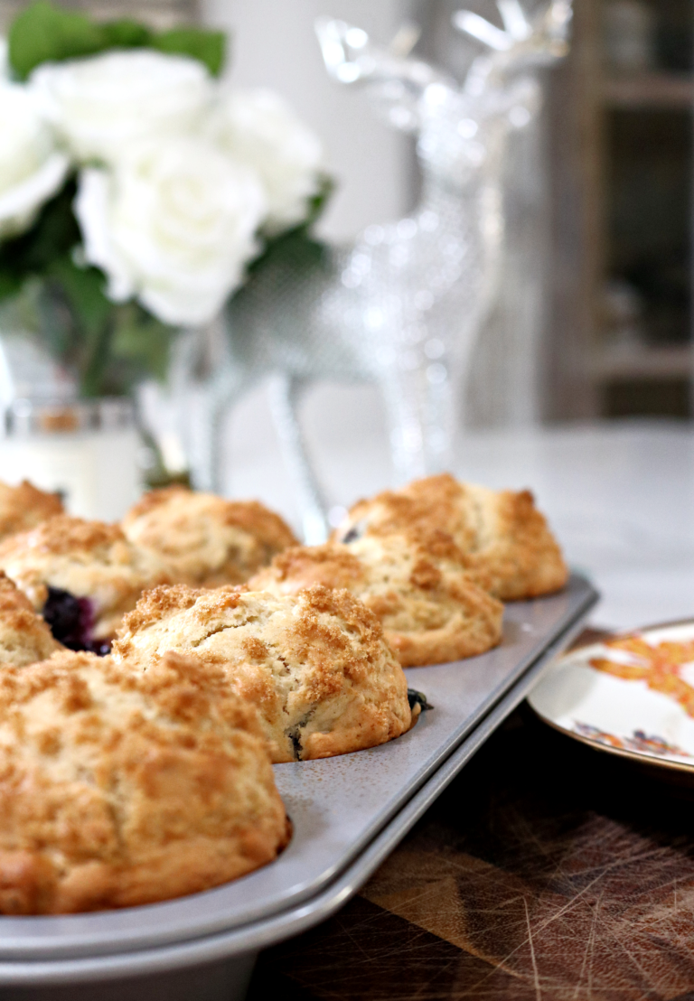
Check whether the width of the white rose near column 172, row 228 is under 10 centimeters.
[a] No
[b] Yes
b
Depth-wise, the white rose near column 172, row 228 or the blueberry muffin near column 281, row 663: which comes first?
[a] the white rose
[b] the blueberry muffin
b
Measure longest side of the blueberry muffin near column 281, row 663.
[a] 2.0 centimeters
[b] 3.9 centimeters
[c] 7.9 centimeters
c
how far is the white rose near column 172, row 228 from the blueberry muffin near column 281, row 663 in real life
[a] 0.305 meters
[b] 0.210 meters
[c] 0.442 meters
a
